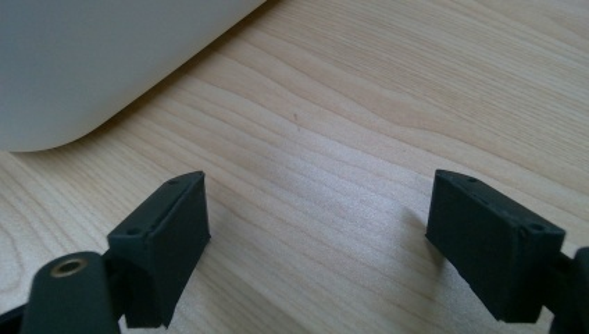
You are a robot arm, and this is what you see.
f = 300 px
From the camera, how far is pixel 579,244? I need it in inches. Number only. 4.1
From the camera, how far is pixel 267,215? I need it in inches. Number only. 4.3
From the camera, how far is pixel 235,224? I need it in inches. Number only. 4.2
